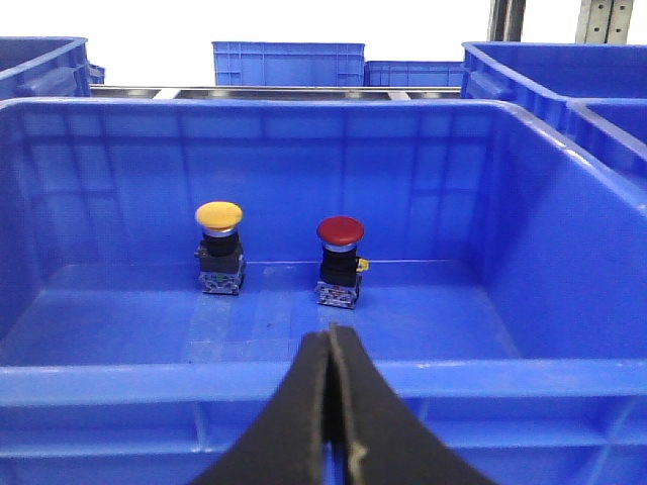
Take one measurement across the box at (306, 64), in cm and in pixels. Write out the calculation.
Physical size: about 41.9 cm
Edges: (214, 63), (363, 65)
Size in pixels = sqrt((363 - 214)^2 + (65 - 63)^2) = 149 px
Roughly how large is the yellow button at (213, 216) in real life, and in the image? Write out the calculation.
Physical size: about 3.8 cm
Edges: (195, 216), (242, 216)
Size in pixels = 242 - 195 = 47 px
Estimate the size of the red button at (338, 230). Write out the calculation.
Physical size: about 3.7 cm
Edges: (317, 230), (363, 230)
Size in pixels = 363 - 317 = 46 px
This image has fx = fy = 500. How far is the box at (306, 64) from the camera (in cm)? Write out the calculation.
Depth = focal length * physical size / size in pixels = 500 * 41.9 / 149 = 140.6 cm
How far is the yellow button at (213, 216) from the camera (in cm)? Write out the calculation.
Depth = focal length * physical size / size in pixels = 500 * 3.8 / 47 = 40.4 cm
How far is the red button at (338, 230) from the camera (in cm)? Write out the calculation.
Depth = focal length * physical size / size in pixels = 500 * 3.7 / 46 = 40.2 cm
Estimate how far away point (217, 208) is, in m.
0.42
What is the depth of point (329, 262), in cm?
41.3
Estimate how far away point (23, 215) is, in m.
0.42
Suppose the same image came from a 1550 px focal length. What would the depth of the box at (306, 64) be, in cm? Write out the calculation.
Depth = focal length * physical size / size in pixels = 1550 * 41.9 / 149 = 435.9 cm
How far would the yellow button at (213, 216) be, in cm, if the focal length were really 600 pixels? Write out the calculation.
Depth = focal length * physical size / size in pixels = 600 * 3.8 / 47 = 48.5 cm
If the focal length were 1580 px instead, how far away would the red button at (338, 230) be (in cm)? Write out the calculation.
Depth = focal length * physical size / size in pixels = 1580 * 3.7 / 46 = 127.1 cm
